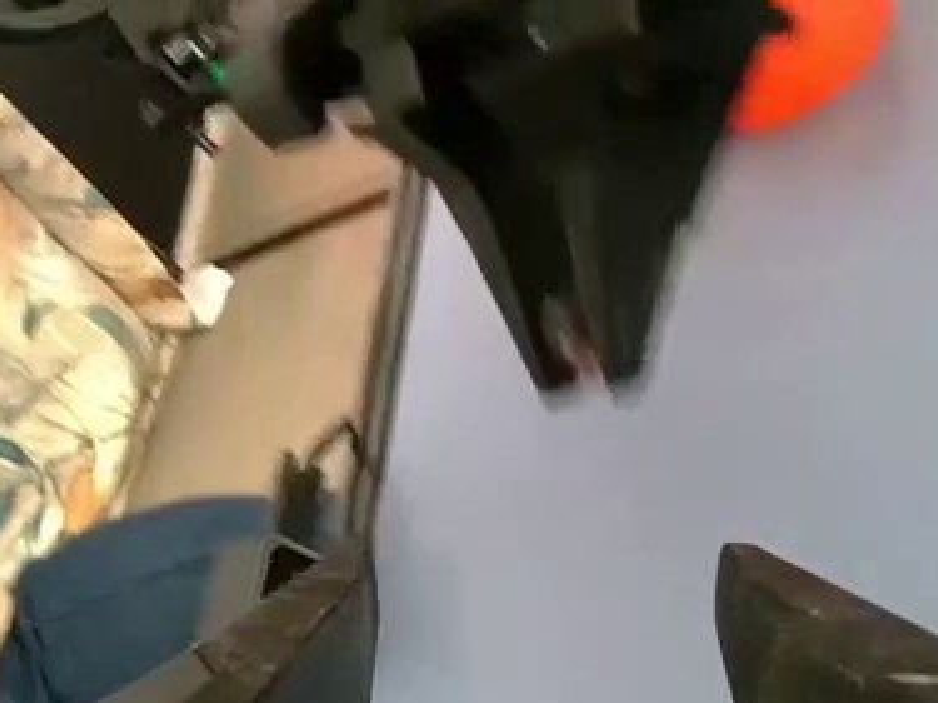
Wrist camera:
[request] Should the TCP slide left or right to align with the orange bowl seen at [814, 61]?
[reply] Pretty sure it's right.
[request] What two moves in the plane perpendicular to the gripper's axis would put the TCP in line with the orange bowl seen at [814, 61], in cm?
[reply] Shift 11.4 cm to the right and 8.4 cm up.
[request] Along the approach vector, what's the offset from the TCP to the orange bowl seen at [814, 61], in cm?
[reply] 22.6 cm or so.
